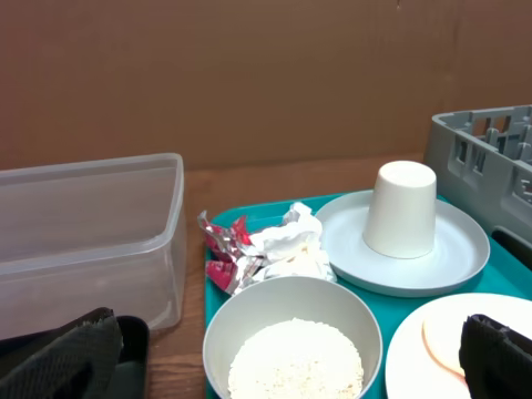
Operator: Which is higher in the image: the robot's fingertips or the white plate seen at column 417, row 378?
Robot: The robot's fingertips
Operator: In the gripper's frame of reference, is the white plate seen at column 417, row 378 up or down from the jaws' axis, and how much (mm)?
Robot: Down: 150 mm
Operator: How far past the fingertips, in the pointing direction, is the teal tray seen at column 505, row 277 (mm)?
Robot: About 212 mm
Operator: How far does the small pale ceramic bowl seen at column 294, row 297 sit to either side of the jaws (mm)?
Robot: Right: 2 mm
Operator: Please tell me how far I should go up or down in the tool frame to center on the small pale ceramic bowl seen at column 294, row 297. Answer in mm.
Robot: Down: 130 mm
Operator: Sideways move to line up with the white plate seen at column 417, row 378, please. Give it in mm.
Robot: Right: 89 mm
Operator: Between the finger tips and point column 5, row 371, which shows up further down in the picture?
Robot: Point column 5, row 371
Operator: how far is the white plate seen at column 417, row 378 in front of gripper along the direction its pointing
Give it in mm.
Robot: About 100 mm
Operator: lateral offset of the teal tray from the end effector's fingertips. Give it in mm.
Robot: Right: 210 mm
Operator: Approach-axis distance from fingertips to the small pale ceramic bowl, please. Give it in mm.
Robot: About 161 mm
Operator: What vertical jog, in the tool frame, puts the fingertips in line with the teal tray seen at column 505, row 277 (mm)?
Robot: Down: 150 mm
